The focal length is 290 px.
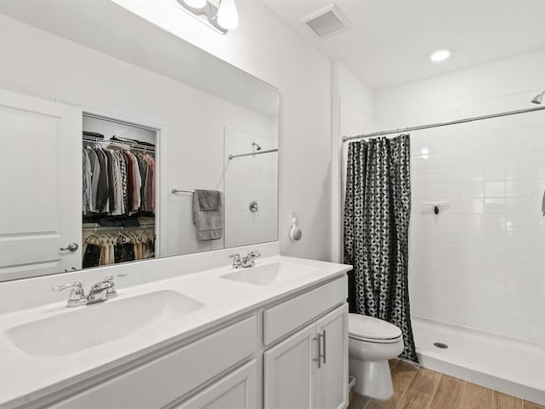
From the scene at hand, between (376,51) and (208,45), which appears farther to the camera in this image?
(376,51)

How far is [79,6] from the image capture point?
3.46 ft

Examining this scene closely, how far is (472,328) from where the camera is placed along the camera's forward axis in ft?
8.31

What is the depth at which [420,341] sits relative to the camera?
2433mm

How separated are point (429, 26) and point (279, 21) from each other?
1030 mm

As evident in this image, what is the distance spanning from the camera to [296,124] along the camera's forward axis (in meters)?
2.07

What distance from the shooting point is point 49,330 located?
85 cm

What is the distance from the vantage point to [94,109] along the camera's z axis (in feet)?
3.54

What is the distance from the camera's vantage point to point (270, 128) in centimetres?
184

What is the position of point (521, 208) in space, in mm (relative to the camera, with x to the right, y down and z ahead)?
(2018, 35, 2350)

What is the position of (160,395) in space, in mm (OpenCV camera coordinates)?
(-276, 470, 721)

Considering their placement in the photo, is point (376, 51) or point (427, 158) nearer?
point (376, 51)

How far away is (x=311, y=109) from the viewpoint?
2.23 meters

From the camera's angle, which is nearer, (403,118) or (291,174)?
(291,174)

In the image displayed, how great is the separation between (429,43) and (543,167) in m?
1.31

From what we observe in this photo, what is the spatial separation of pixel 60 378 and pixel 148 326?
1.55 feet

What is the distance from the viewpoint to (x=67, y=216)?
1.02 m

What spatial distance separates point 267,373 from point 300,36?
2127 mm

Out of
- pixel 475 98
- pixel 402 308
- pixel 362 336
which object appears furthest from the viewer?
pixel 475 98

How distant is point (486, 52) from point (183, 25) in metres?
2.37

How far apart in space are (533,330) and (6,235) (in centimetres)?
332

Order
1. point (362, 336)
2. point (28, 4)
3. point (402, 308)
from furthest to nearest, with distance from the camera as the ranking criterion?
point (402, 308) > point (362, 336) > point (28, 4)

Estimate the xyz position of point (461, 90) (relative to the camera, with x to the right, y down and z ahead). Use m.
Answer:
(1.71, -1.03, 2.63)
